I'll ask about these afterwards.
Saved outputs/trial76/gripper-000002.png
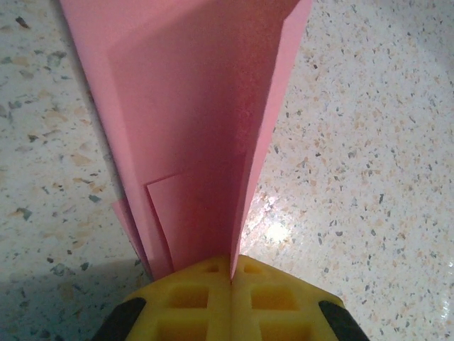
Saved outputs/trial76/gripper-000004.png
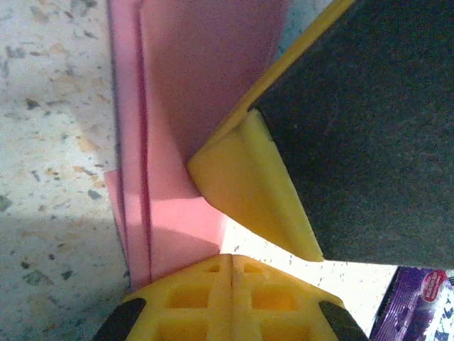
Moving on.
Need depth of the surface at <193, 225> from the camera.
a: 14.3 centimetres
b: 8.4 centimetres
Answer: b
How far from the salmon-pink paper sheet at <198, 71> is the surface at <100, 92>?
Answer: 2.9 centimetres
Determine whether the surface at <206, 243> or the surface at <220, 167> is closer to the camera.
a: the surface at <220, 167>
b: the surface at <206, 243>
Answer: a
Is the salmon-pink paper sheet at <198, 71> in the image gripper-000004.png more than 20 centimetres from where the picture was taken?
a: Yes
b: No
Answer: b
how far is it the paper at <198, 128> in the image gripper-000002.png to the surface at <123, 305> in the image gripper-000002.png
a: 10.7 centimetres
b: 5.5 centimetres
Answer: b
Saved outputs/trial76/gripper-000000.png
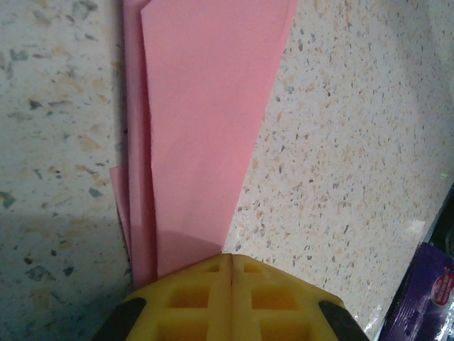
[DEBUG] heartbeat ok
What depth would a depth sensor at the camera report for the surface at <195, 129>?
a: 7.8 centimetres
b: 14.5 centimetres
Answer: a
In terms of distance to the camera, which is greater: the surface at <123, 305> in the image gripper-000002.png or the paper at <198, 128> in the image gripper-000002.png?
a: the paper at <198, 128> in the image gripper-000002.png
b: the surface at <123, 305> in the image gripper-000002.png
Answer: a
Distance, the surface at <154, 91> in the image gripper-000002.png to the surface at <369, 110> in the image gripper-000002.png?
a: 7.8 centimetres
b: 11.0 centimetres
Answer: b
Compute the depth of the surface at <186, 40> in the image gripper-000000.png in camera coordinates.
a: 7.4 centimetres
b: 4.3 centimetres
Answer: a
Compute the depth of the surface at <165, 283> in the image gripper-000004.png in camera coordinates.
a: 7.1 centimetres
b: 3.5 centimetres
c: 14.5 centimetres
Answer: a
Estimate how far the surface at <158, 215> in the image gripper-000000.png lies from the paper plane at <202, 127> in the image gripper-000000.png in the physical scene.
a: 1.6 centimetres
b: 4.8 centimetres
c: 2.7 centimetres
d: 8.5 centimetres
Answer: c
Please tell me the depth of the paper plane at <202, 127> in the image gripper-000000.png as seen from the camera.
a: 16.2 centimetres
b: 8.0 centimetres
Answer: b
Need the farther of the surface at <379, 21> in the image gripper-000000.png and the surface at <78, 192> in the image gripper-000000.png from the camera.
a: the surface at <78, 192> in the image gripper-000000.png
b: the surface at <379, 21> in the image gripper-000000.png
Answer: b
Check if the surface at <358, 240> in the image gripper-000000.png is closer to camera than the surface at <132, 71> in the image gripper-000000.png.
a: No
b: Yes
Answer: a
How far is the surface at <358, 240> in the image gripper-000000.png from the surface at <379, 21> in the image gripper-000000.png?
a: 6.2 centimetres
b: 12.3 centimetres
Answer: b
